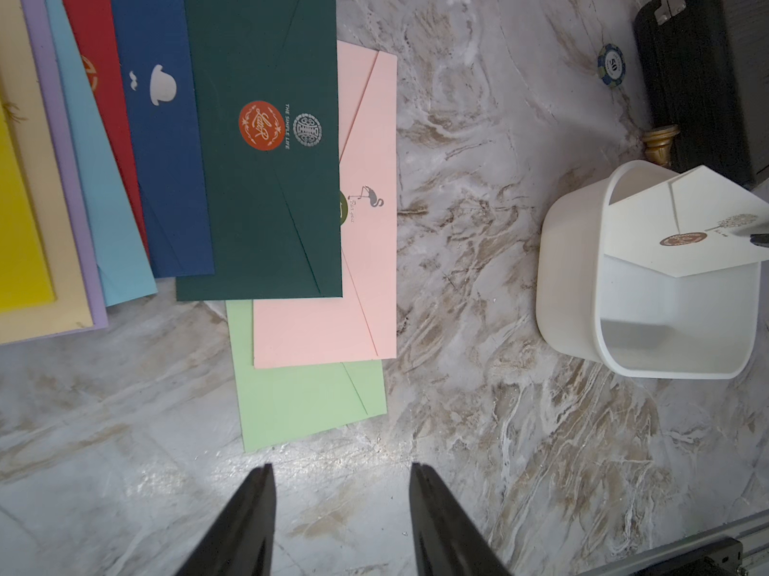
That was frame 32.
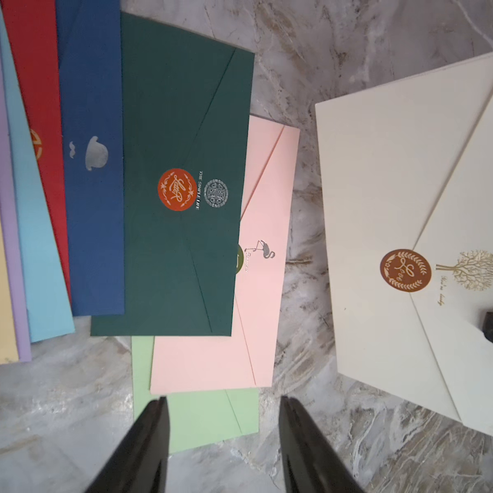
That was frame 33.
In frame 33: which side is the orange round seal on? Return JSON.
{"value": "right"}

